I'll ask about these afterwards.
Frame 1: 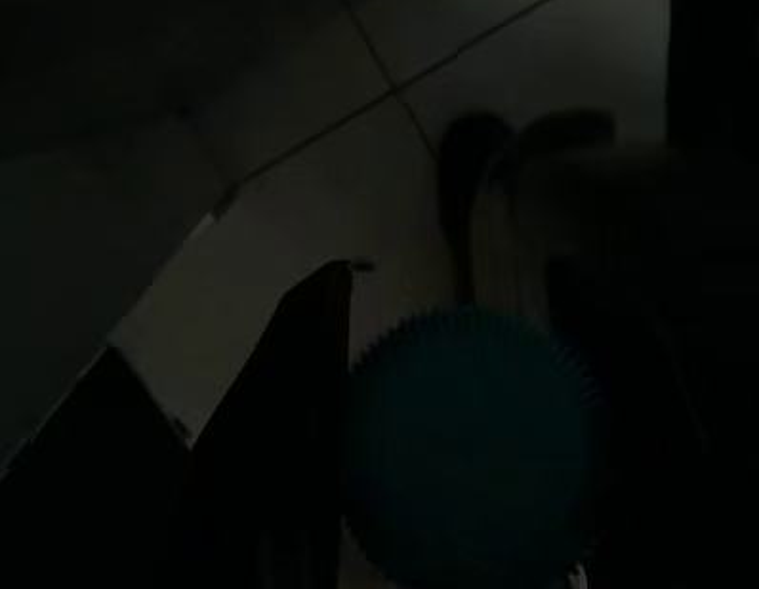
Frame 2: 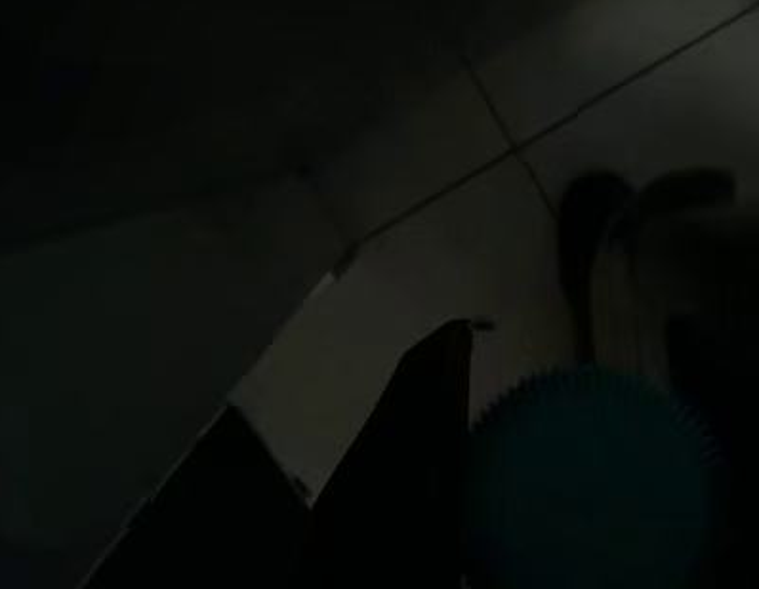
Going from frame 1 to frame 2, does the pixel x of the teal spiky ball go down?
no
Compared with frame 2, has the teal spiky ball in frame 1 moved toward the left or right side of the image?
left
